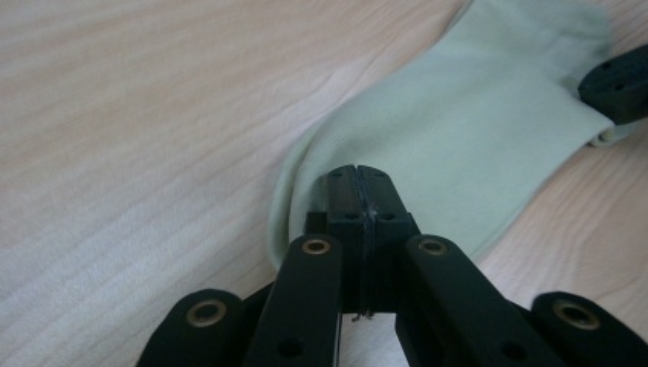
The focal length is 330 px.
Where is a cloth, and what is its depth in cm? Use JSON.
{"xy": [471, 124], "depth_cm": 13.7}
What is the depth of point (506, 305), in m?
0.056
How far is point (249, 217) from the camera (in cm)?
11.6
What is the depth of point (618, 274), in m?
0.127
